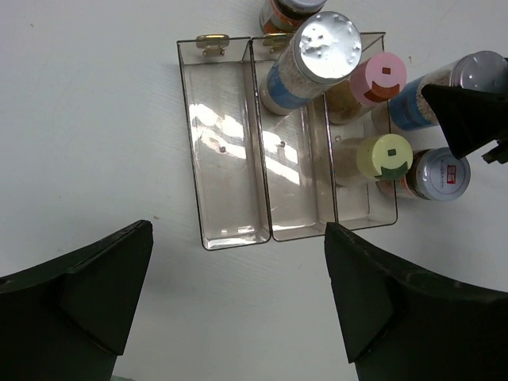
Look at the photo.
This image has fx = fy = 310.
Tool tip moves 9 cm along its heading. Still short of the labelled jar at 443,173 afterwards?
Yes
Tool tip moves 30 cm along its heading. Still short of the pink-lidded bottle at 377,77 afterwards?
No
Tool tip moves 32 cm along its heading. Still short of the pale-yellow-lidded bottle at 384,155 afterwards?
No
Tool tip moves 7 cm along its heading. Still short of the tall silver-lidded bottle at 321,48 afterwards?
Yes
Side of the labelled jar at 443,173 with respect to the end effector: left or right?
Right
